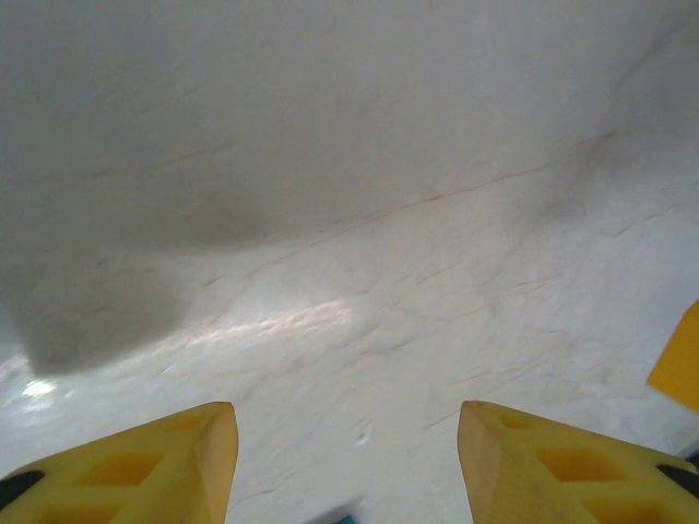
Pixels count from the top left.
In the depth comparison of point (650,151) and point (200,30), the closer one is point (200,30).
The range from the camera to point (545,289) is 0.191 metres.
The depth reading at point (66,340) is 0.098 metres.
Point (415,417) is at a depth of 0.173 metres.
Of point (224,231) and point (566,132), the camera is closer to point (224,231).
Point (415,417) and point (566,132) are 0.126 metres apart.
